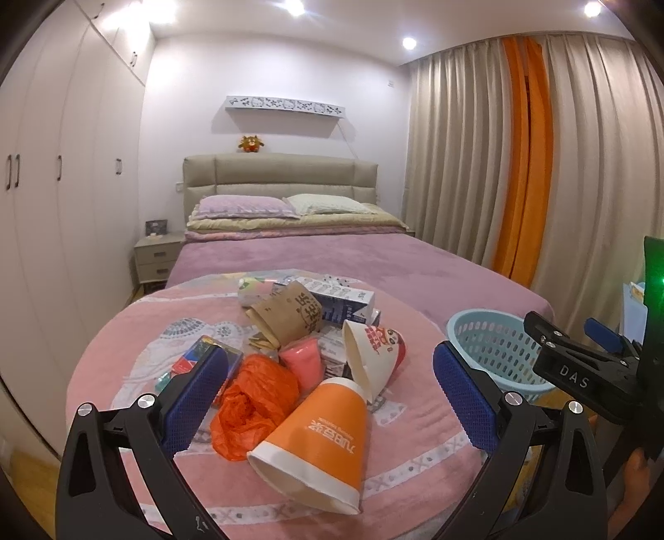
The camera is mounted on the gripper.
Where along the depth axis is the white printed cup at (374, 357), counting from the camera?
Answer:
10.6in.
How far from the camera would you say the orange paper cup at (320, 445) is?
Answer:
6.2in.
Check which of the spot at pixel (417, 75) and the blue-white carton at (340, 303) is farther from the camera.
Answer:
The spot at pixel (417, 75).
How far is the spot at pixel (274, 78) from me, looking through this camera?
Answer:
74.3in.
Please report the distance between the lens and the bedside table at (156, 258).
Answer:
69.8in.
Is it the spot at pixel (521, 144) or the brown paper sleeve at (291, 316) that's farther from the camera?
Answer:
The spot at pixel (521, 144).
